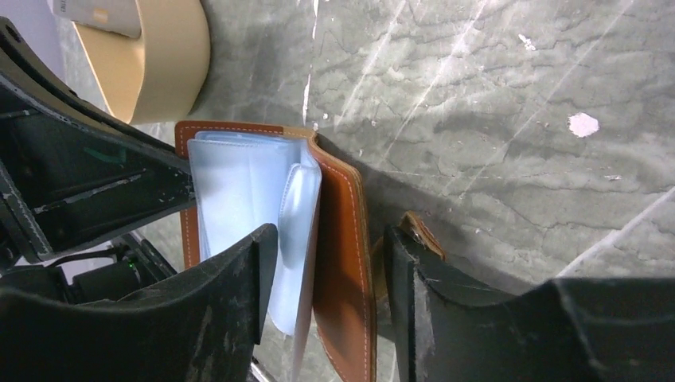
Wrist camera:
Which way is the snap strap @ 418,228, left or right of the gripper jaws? right
